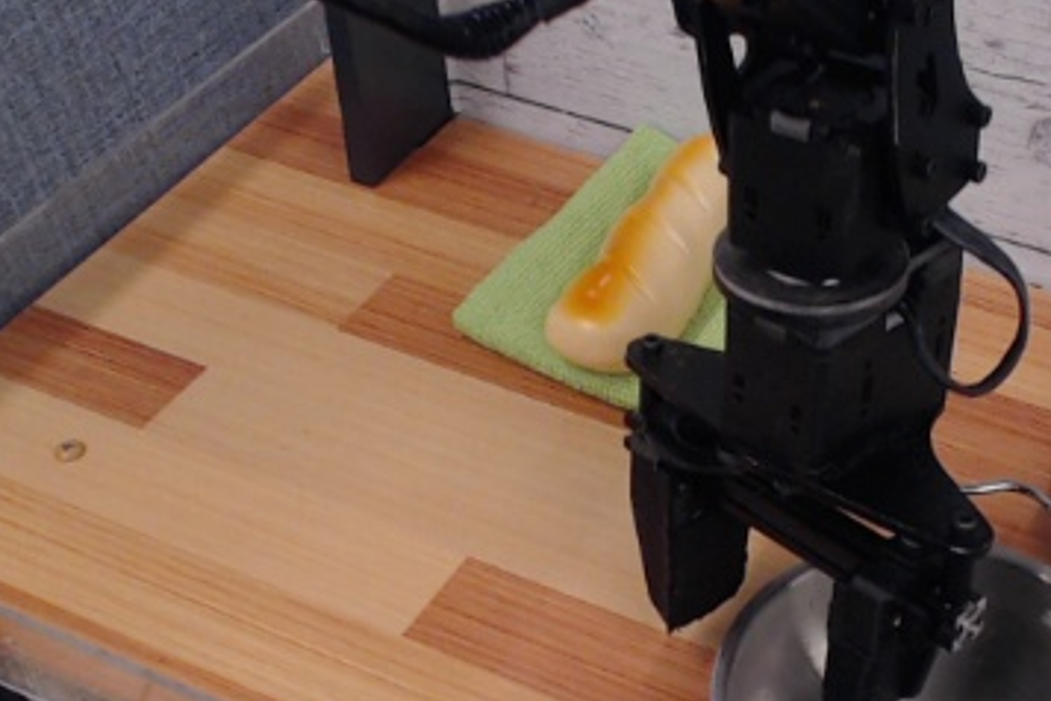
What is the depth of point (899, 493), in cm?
37.1
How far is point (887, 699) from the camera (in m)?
0.409
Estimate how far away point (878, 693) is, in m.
0.389
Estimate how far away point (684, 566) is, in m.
0.425
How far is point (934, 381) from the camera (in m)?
0.392
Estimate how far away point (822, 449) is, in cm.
37.2
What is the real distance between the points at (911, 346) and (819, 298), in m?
0.040
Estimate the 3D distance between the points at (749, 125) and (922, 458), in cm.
8.3
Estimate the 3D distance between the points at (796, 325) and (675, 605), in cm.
9.9
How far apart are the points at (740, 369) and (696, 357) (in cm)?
3.6
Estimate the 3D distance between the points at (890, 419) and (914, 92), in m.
0.083
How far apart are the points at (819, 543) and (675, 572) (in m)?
0.047
